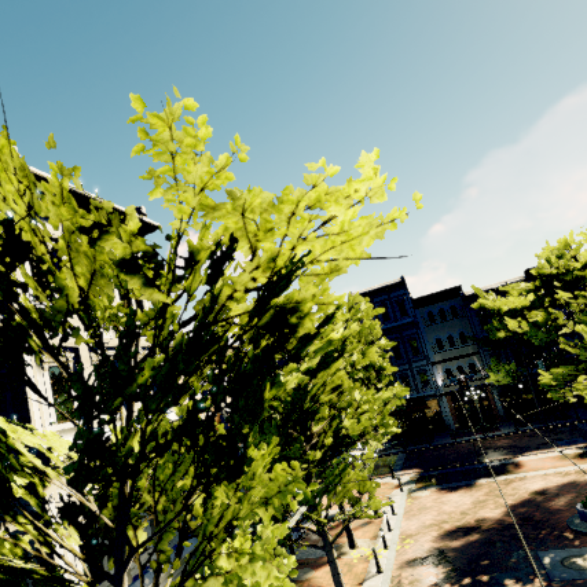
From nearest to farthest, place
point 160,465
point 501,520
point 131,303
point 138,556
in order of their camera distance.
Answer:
point 138,556 → point 160,465 → point 131,303 → point 501,520

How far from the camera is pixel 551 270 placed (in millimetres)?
23664

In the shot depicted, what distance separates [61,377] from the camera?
33.5 feet

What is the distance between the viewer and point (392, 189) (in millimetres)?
5299

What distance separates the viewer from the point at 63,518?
6.59m

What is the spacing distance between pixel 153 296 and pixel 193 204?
132cm

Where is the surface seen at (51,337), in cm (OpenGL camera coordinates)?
(-305, -56, -521)

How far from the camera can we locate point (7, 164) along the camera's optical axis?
15.9 feet

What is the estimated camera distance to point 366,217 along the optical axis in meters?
5.47

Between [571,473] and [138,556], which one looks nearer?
[138,556]

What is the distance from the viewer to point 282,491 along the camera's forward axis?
6.62m

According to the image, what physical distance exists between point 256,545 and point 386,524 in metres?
15.9

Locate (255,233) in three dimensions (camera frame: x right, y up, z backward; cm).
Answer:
(-46, 67, -505)

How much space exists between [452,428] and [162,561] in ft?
123

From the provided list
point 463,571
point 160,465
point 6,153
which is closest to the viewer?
point 6,153

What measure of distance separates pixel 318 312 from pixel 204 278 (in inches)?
83.3

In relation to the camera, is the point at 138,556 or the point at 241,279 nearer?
the point at 241,279

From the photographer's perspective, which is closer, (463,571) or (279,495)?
(279,495)

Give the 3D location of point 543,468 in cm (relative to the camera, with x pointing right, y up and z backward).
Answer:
(1324, -944, -2444)

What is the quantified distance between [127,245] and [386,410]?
11409 millimetres

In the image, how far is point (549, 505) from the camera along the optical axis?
19.4 metres

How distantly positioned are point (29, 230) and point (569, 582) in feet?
55.3

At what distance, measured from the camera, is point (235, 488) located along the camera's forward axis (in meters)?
6.77
